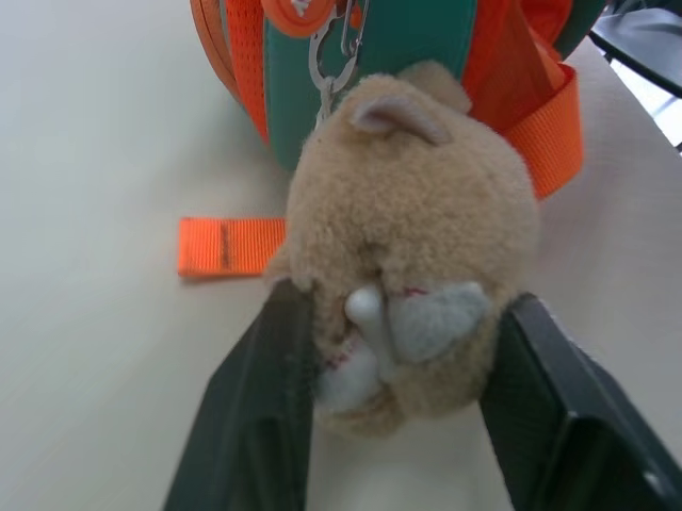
The length of the plush toy @ (412, 223) is about 8.3cm.
From the image, the width of the plush toy @ (412, 223) is estimated at 4.7cm.
